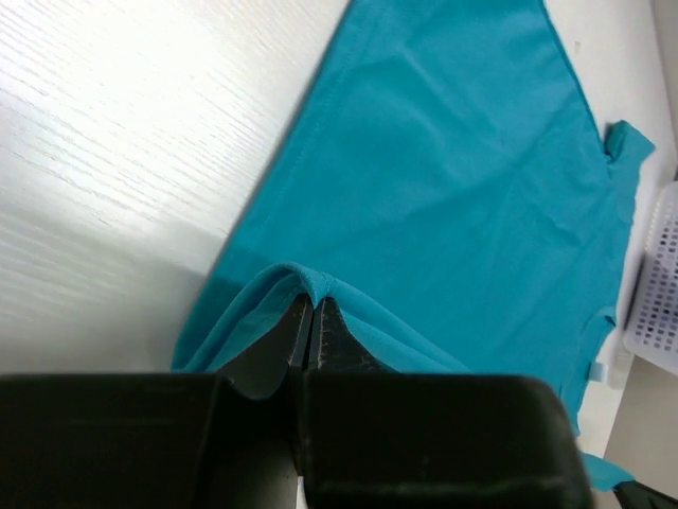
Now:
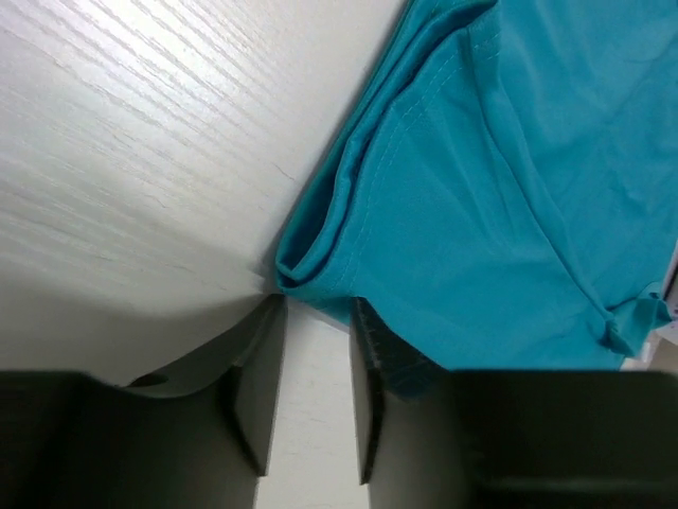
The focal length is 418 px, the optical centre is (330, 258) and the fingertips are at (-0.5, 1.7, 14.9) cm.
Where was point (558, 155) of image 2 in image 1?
[472, 195]
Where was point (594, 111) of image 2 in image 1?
[502, 157]
